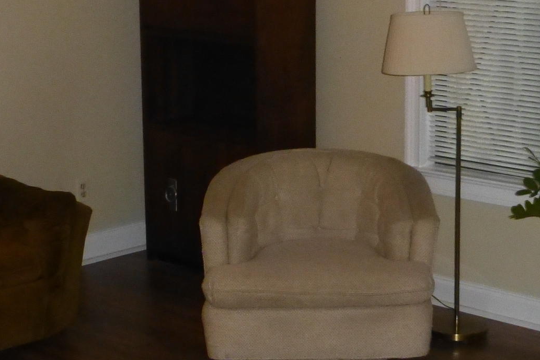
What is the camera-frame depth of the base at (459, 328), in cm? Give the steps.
Edge pixels: (432, 322), (486, 334)
Actual span across the line of sight ≈ 22.3 cm
Span in the image = √((486 − 432)² + (334 − 322)²) = 55 px
Focal length ≈ 1310 px
Distance from the camera = focal length × actual span ÷ span in the image = 1310 × 22.3 ÷ 55 = 531.1 cm
